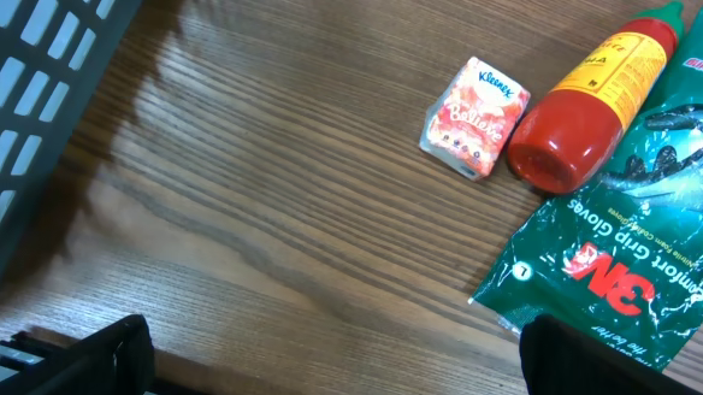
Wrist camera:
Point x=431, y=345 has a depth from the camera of thirty centimetres.
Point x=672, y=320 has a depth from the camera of twenty-eight centimetres.
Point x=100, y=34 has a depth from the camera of twenty-four centimetres.
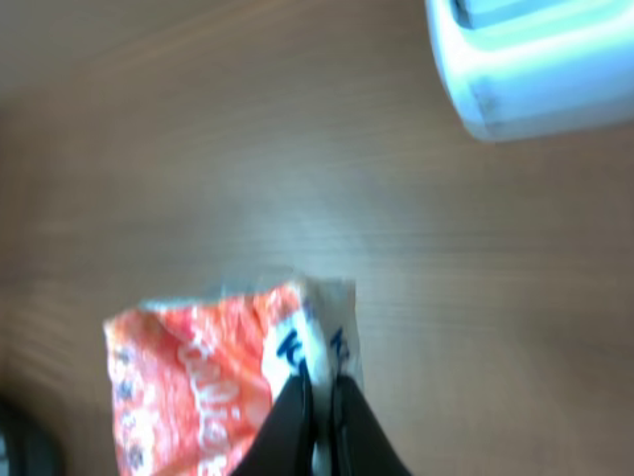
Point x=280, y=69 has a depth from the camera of thirty-two centimetres.
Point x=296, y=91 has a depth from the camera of thirty-one centimetres.
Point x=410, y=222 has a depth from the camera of twenty-six centimetres.
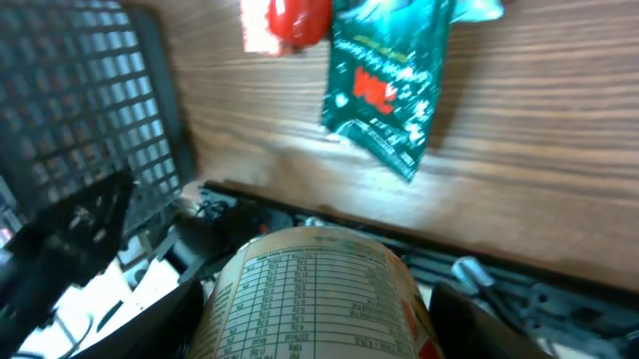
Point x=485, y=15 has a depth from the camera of twenty-four centimetres.
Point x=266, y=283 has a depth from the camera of eight centimetres.
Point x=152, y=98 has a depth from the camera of fifty-three centimetres.
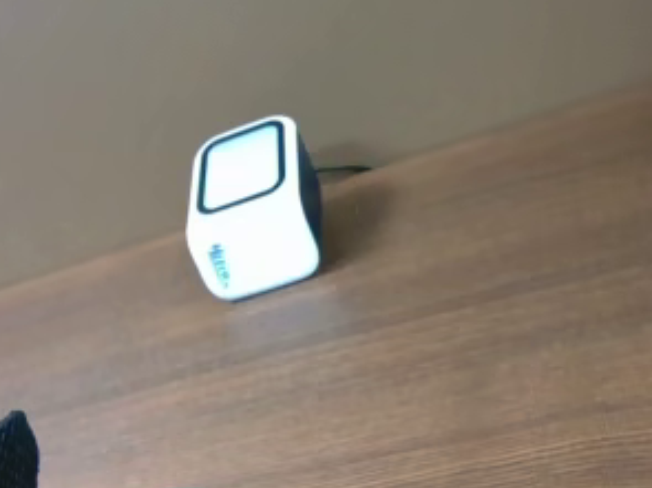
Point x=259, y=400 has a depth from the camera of forty-three centimetres.
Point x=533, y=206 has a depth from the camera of forty-eight centimetres.
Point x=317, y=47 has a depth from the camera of fifty-nine centimetres.
